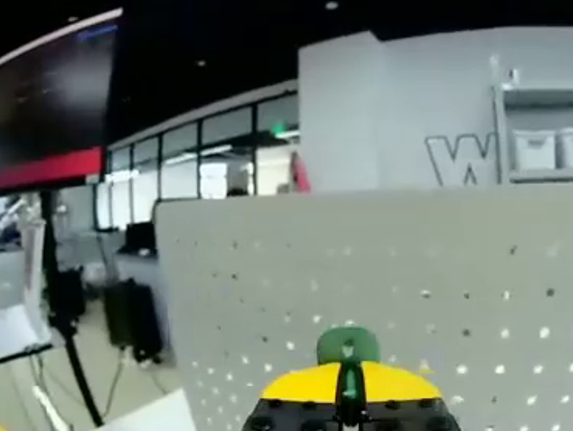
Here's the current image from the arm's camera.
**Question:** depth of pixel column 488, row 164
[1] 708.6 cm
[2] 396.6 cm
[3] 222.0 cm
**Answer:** 3

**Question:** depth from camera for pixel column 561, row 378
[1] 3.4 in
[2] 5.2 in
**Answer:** 2

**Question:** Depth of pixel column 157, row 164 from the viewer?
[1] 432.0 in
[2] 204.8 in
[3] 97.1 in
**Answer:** 2

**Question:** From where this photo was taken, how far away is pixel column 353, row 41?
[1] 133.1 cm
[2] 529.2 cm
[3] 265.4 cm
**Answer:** 3

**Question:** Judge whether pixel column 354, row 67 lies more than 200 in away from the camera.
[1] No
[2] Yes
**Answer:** 1

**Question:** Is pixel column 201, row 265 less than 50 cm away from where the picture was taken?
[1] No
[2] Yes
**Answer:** 2

